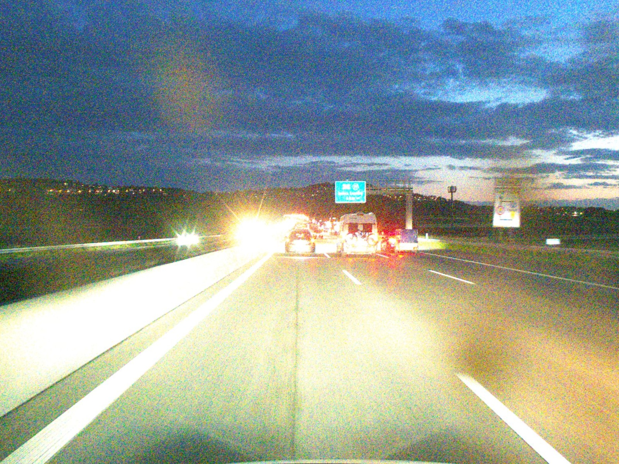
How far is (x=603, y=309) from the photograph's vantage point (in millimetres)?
12749

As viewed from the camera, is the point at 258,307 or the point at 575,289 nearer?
the point at 258,307

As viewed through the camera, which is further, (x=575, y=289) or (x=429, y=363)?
(x=575, y=289)

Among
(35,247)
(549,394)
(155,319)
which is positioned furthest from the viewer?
(35,247)

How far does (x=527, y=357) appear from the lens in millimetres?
7762

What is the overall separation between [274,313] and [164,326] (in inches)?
97.7

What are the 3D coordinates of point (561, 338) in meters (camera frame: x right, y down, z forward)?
(3.69, 1.50, 9.12)

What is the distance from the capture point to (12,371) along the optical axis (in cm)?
548

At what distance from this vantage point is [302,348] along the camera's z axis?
8150 millimetres

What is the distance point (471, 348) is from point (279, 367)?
280 centimetres

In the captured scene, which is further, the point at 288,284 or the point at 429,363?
the point at 288,284

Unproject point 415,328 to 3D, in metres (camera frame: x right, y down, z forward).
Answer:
(1.72, 1.48, 10.11)

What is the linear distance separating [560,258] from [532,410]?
94.7 feet

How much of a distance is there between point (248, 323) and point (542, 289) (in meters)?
10.1

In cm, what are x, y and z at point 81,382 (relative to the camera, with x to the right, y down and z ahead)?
(-232, 146, 638)

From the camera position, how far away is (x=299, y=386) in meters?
6.16

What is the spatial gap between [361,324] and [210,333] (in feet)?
8.57

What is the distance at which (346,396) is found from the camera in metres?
5.93

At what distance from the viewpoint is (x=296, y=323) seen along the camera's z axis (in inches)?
412

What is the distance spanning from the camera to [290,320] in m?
10.8

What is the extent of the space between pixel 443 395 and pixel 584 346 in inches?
144

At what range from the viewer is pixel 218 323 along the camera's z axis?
405 inches

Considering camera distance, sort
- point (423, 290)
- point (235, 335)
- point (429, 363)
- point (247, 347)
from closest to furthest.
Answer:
point (429, 363)
point (247, 347)
point (235, 335)
point (423, 290)
